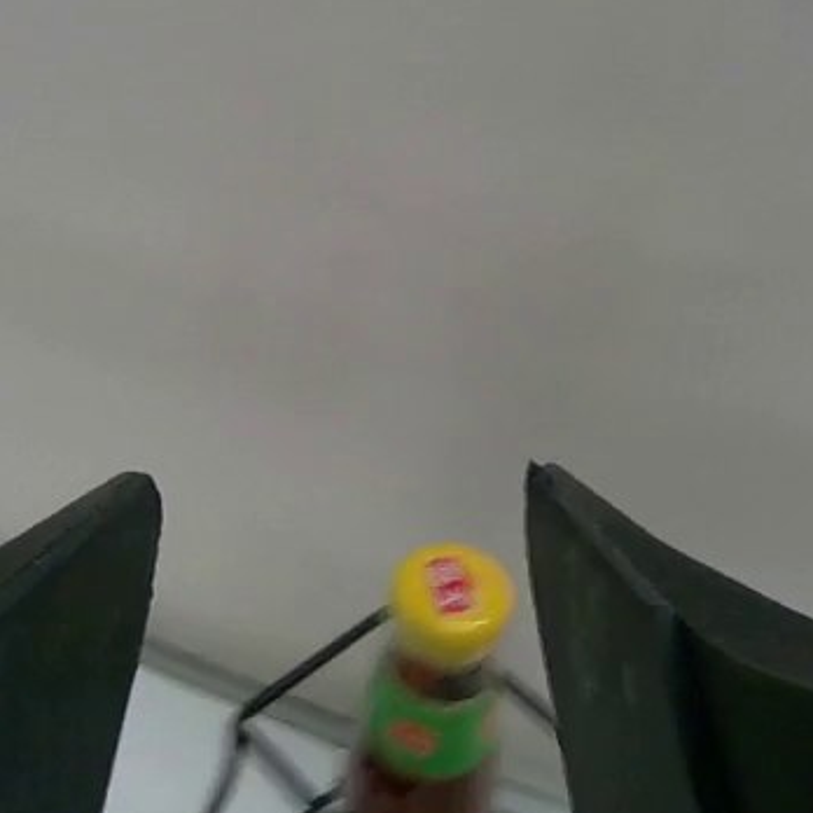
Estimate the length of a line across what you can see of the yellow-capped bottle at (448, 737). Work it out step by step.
True size ≈ 3.9 cm
Endpoints: (364, 729), (496, 743)
Apparent size = sqrt((496 - 364)^2 + (743 - 729)^2) = 133 px
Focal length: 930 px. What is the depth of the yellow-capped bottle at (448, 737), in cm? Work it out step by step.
Depth = focal length * true size / apparent size = 930 * 3.9 / 133 = 27.3 cm
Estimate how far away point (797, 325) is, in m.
0.347
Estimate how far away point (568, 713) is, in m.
0.118
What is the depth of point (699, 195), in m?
0.335
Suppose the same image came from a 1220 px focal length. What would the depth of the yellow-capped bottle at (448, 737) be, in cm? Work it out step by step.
Depth = focal length * true size / apparent size = 1220 * 3.9 / 133 = 35.8 cm
